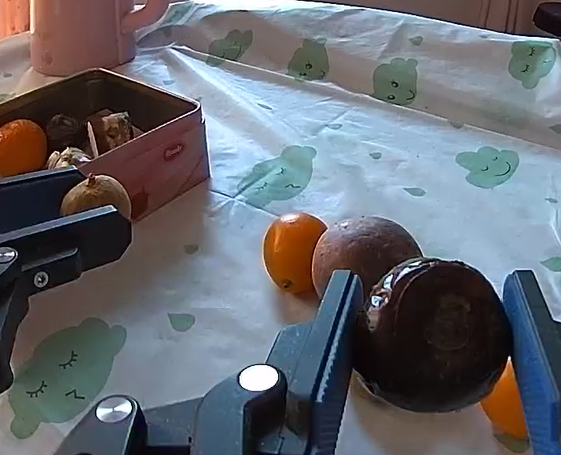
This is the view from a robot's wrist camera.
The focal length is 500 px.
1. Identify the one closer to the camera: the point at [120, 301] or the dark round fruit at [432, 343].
the dark round fruit at [432, 343]
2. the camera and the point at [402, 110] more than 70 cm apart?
no
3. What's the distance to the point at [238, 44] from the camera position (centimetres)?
49.5 cm
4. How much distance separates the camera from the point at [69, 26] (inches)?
18.8 in
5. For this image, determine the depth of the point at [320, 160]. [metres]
0.336 m
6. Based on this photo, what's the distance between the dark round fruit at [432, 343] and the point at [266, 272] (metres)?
0.153 m
